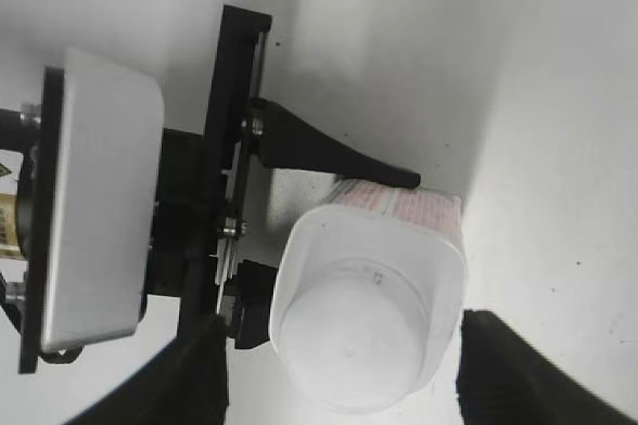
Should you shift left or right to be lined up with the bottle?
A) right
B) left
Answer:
A) right
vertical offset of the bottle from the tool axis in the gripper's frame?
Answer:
0.010m up.
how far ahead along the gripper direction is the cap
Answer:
0.012m.
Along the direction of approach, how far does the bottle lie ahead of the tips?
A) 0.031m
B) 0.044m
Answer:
B) 0.044m
